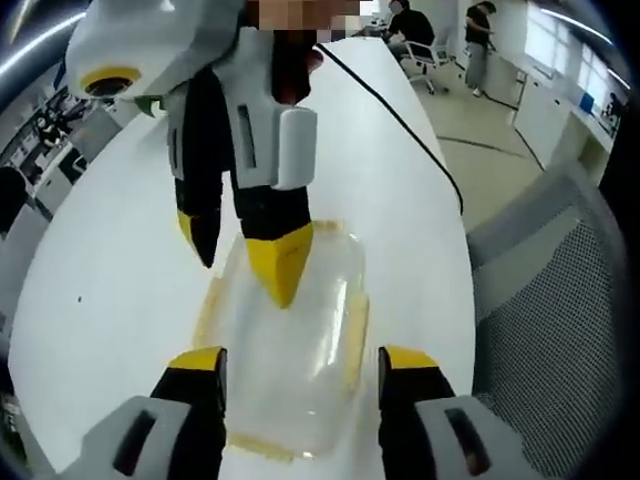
Q: What's nearer the camera in this picture, pixel x=457, y=381 or pixel x=375, y=200?
A: pixel x=457, y=381
Q: Of pixel x=268, y=226 and pixel x=286, y=400, which one is farther from the camera?
A: pixel x=286, y=400
Q: 160 millimetres: is pixel x=501, y=273 farther than that from the camera? True or false?
A: True
